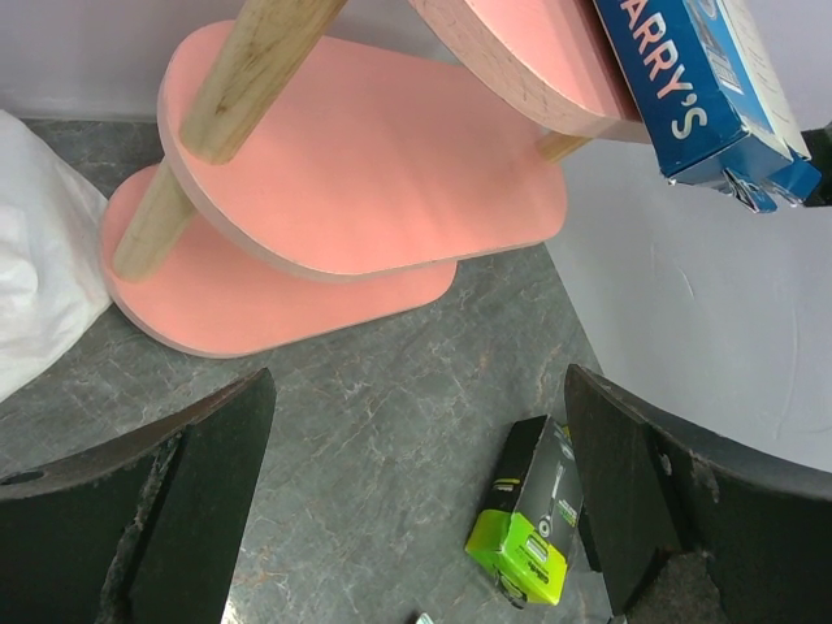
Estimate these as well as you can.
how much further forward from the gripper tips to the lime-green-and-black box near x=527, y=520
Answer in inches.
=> 4
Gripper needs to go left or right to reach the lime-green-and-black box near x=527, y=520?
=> right
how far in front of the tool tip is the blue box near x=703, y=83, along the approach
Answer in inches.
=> 4
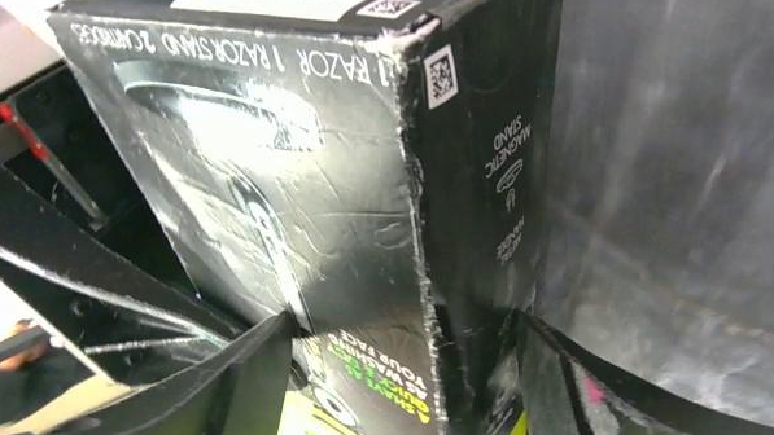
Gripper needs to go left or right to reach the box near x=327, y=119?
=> left
